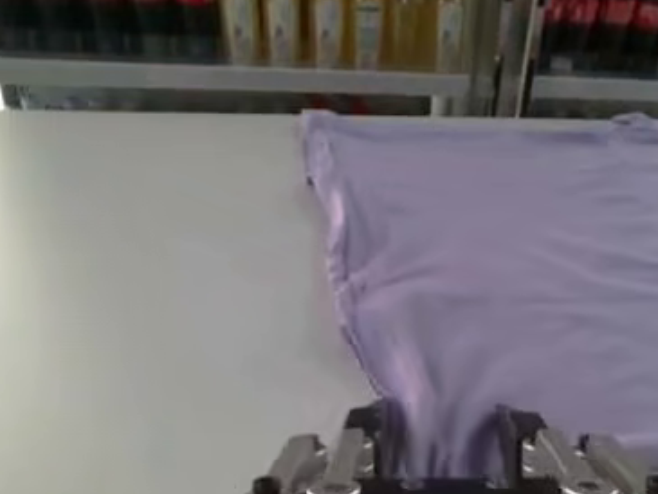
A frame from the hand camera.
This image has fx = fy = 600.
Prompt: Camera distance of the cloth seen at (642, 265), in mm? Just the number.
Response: 334

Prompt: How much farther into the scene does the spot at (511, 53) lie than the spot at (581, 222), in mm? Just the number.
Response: 590

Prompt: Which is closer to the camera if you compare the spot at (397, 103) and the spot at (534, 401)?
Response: spot at (534, 401)

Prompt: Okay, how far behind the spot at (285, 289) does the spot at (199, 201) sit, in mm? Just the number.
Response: 89

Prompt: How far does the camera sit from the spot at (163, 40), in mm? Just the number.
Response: 1050

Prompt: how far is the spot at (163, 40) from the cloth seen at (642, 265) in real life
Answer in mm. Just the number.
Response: 919

